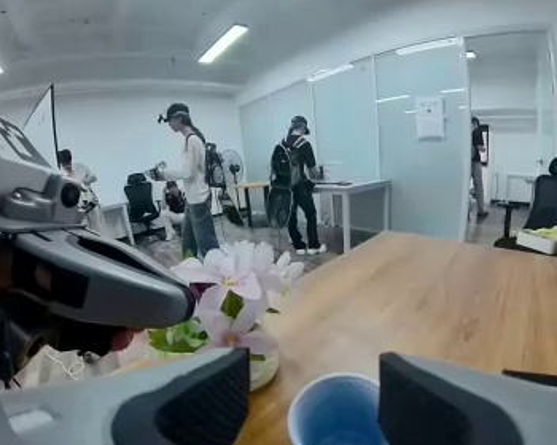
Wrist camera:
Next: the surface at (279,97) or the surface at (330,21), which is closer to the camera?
The surface at (330,21).
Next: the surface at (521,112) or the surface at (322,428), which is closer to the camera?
The surface at (322,428).
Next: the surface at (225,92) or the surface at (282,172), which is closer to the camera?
The surface at (282,172).
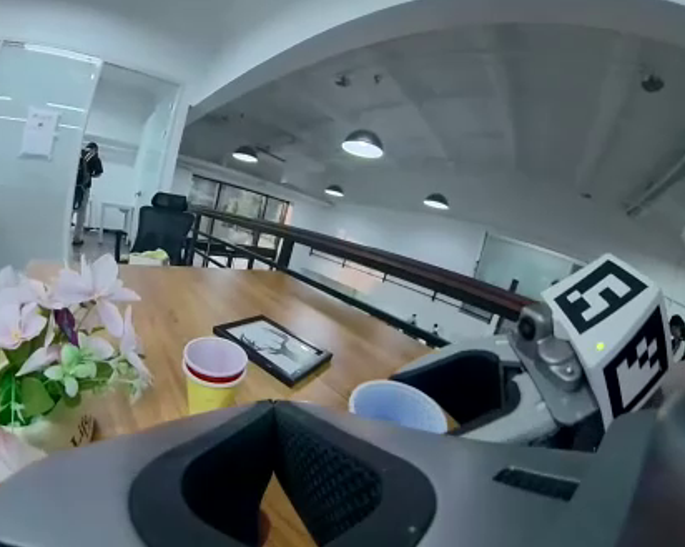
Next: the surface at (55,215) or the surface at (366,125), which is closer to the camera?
The surface at (55,215).
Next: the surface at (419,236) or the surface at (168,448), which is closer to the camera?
The surface at (168,448).
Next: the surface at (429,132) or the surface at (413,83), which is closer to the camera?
The surface at (413,83).
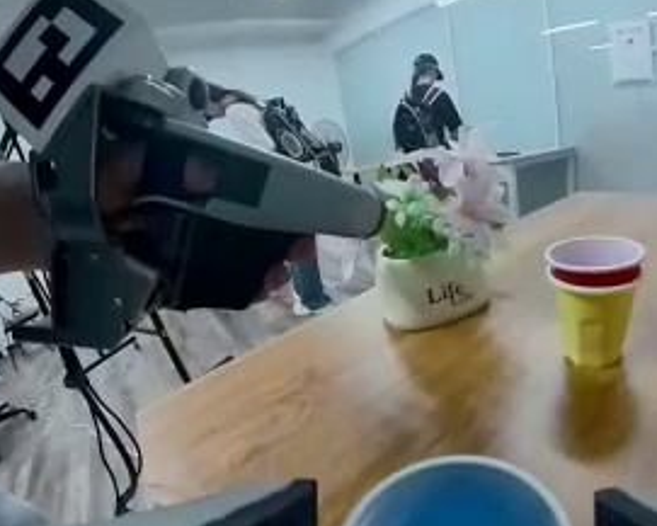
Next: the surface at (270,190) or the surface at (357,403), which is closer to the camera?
The surface at (270,190).
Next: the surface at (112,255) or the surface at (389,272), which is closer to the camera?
The surface at (112,255).
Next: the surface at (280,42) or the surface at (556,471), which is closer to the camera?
The surface at (556,471).
